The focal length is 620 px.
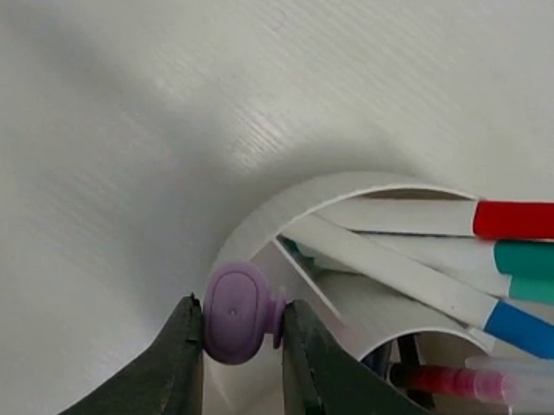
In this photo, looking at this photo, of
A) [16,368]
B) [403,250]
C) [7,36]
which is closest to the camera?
[403,250]

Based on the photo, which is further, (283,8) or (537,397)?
(283,8)

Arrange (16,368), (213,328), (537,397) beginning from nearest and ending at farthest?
(213,328) → (537,397) → (16,368)

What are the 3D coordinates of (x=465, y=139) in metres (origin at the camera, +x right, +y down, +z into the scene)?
(0.094, -0.034, 0.310)

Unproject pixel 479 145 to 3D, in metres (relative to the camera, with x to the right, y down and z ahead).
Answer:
(0.102, -0.031, 0.312)

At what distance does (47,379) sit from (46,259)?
0.062 m

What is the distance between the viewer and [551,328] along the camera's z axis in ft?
0.687

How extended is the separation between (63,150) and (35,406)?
130 mm

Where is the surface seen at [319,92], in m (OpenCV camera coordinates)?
(0.020, -0.055, 0.298)

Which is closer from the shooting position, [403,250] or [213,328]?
[213,328]

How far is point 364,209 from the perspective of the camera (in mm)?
230

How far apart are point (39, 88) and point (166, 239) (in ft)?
0.302

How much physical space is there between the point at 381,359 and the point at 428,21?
6.74 inches

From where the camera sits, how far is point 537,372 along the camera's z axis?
0.672 feet

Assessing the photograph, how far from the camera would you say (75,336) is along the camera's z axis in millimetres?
300

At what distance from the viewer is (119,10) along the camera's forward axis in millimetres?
281

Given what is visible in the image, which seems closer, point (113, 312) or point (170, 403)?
point (170, 403)

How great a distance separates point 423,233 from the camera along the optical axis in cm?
21.9

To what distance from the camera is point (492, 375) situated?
8.03 inches

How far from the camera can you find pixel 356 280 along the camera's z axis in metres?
0.232

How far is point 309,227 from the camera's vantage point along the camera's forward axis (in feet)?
0.766

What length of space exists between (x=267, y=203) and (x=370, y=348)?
0.338ft

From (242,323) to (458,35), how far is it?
22.0cm
